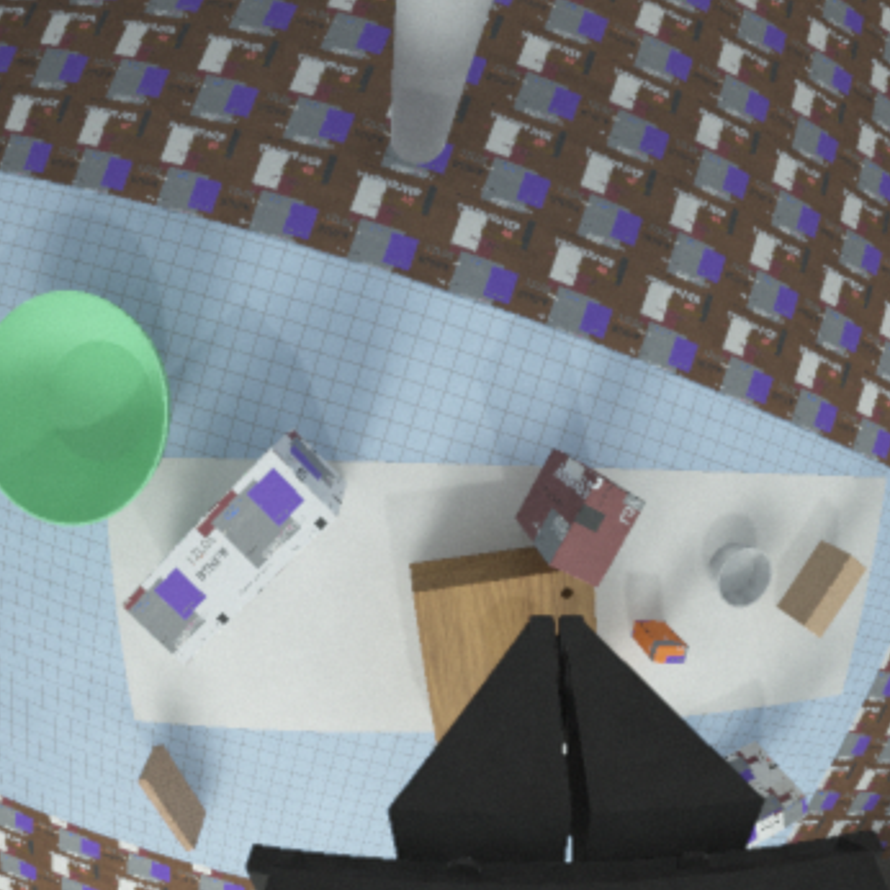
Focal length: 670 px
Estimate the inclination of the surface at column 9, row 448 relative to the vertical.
About 24°
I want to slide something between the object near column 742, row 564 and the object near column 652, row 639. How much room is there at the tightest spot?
About 1.8 in
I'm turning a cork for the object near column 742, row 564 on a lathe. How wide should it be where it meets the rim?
About 1.9 in
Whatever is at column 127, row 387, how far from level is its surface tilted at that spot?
About 0°
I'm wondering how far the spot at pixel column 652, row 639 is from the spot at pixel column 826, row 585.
About 6.3 in
